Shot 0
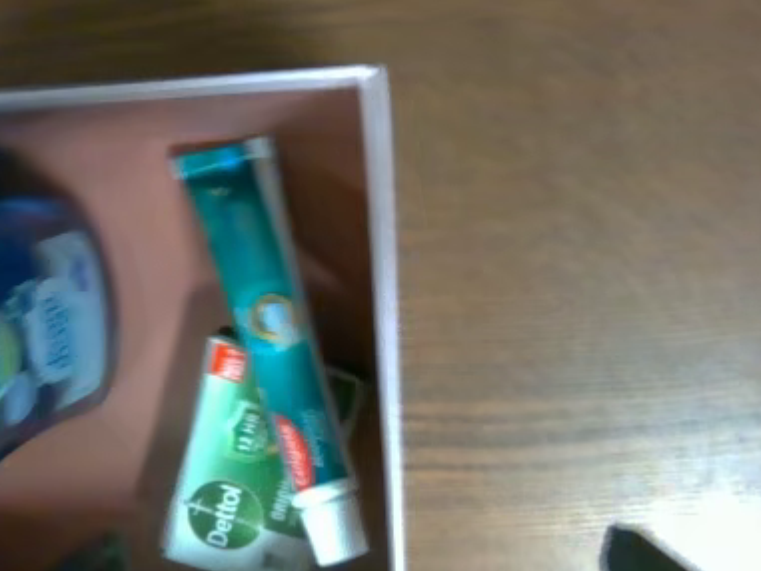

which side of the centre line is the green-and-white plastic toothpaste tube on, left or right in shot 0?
Left
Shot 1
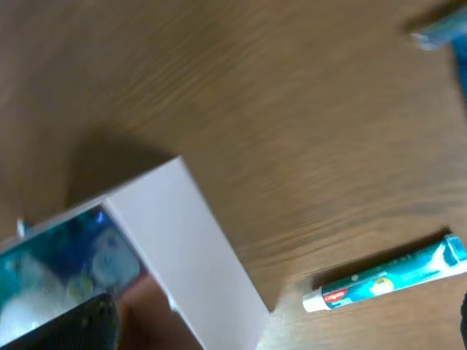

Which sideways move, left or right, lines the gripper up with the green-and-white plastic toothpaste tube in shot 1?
Right
